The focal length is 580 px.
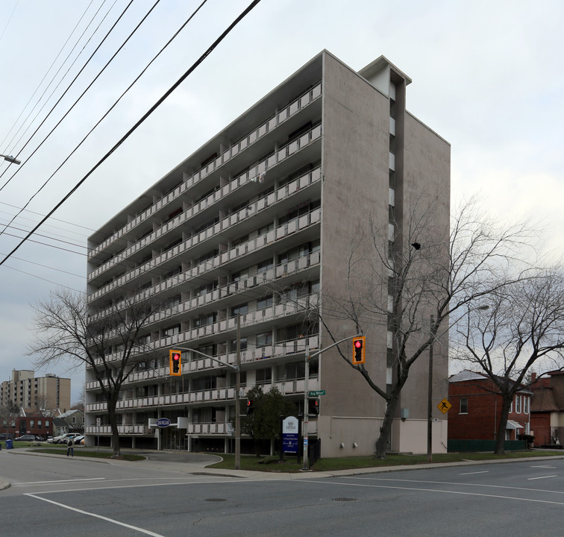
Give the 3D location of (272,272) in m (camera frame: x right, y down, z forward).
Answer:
(-0.67, 0.30, 42.09)

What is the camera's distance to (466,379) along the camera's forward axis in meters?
62.5

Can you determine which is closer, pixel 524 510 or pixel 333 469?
pixel 524 510

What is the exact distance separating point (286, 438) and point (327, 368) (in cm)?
658

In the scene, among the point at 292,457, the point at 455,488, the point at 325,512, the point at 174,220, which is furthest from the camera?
the point at 174,220

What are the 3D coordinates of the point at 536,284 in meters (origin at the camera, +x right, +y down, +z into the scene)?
(17.56, 1.11, 40.22)

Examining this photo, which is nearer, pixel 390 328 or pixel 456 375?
pixel 390 328

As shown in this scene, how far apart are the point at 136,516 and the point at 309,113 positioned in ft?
107

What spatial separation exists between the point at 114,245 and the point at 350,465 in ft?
155

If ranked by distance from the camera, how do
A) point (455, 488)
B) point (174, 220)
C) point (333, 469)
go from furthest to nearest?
point (174, 220) → point (333, 469) → point (455, 488)

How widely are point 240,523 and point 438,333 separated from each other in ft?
102

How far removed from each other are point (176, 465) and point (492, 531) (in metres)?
27.0

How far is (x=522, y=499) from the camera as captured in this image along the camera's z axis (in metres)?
17.0

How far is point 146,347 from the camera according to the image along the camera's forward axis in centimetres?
5522

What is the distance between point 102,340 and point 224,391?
10234mm

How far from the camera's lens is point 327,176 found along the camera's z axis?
38500mm

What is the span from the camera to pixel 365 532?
11.2 metres

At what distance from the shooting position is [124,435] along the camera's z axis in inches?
2426

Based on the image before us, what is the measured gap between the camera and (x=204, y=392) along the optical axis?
47.5 m

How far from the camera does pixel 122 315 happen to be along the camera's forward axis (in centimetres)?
5588

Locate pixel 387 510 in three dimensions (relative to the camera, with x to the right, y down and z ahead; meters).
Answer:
(2.61, 5.98, 14.38)

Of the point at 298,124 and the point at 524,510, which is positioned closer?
the point at 524,510

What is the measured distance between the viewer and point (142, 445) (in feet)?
199
